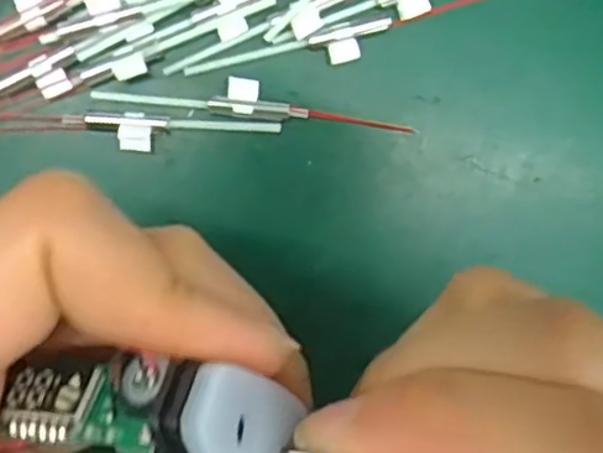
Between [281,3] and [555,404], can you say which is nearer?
[555,404]

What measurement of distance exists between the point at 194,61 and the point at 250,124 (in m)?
0.023

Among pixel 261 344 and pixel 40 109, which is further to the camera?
pixel 40 109

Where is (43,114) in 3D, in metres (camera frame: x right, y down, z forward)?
(-0.071, -0.031, 0.199)

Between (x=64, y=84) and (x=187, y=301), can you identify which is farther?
(x=64, y=84)

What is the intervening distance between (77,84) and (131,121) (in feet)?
0.060

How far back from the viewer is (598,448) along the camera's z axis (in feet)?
0.298

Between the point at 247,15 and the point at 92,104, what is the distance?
0.050 metres

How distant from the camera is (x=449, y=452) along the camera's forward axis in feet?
0.315

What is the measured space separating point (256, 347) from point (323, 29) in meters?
0.118

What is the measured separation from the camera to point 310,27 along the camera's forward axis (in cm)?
20.1

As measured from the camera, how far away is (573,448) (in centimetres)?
9.2

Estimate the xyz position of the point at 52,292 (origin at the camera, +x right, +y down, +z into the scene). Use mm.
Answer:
(-35, 9, 101)

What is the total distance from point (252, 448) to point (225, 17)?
0.132 meters

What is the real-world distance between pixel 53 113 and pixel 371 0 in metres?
0.095

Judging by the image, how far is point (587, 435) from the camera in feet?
0.302

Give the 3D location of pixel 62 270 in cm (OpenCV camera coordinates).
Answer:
(-3.3, 0.6, 10.0)

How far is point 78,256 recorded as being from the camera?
0.101 m

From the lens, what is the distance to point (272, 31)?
0.658ft

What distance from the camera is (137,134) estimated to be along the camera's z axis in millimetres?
199

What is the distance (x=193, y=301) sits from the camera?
0.107 meters
